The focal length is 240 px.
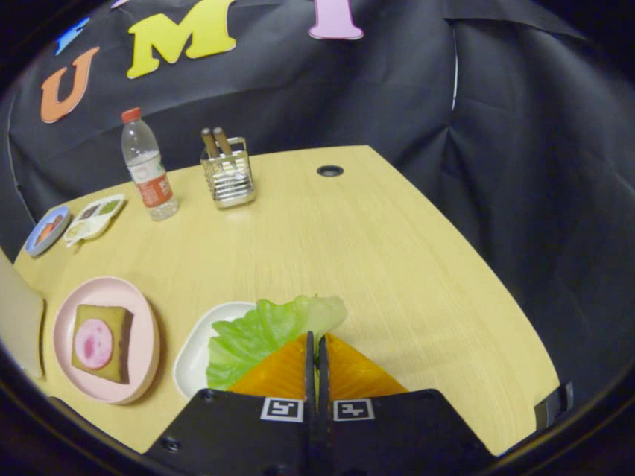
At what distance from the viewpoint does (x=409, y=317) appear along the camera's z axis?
22.9 cm

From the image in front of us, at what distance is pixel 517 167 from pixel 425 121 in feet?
1.21

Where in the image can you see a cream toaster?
[13,310]

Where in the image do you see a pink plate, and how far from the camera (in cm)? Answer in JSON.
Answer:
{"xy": [141, 346], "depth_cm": 18.3}

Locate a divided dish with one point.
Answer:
[96, 217]

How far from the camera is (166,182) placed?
356 mm

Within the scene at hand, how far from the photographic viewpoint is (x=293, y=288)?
0.888 feet

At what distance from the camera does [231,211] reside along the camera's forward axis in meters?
0.39

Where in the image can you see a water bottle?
[147, 167]

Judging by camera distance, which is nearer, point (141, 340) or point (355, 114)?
point (141, 340)

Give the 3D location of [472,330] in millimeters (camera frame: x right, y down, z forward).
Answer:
(167, 117, 201)

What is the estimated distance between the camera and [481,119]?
0.52 m

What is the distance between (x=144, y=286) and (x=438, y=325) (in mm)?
372

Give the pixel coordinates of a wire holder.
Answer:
[228,176]

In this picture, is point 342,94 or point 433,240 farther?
point 342,94

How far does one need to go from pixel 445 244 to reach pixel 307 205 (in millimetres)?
232

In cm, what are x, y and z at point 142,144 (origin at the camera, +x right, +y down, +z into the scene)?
(-28.1, -16.8, 27.5)

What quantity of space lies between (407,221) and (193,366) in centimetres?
36.3

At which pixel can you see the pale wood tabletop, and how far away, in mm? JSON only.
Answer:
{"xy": [320, 249], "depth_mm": 320}

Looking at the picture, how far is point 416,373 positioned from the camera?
0.578 ft

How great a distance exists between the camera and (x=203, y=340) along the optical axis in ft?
0.67

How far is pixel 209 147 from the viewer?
0.950 ft

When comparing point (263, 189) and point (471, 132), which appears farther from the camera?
point (471, 132)
